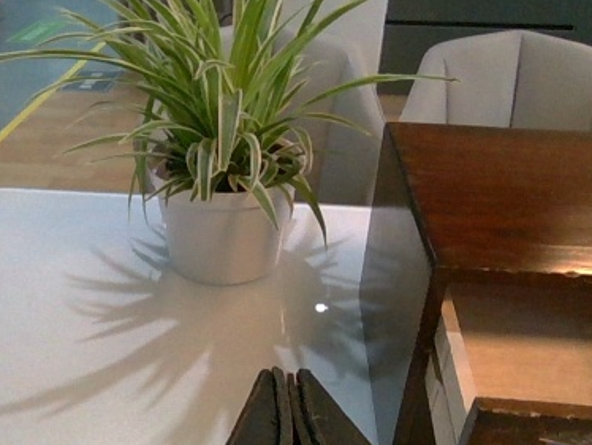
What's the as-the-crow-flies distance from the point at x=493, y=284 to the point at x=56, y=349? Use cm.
42 cm

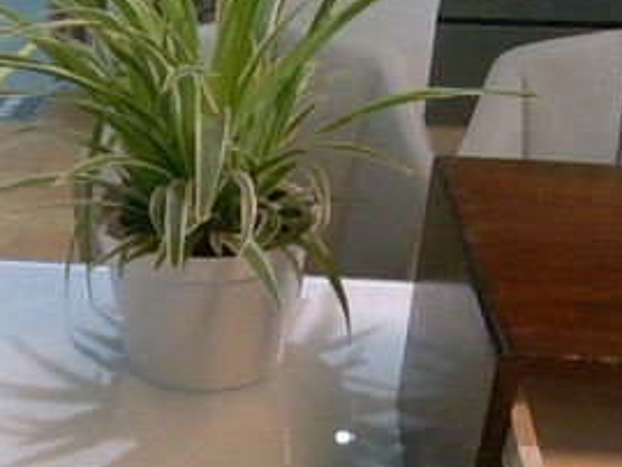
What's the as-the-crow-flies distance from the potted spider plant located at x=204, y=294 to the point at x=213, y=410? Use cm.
10 cm

